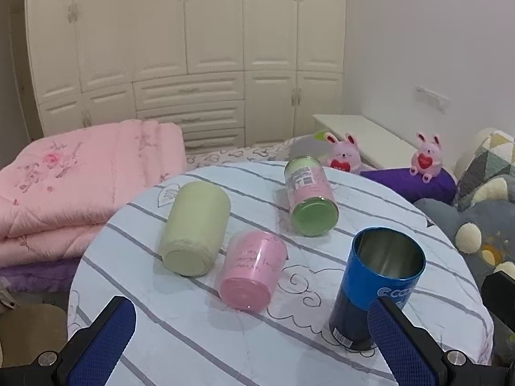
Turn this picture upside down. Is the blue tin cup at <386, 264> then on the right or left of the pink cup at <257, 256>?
left
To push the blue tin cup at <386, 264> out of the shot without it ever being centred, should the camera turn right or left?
left
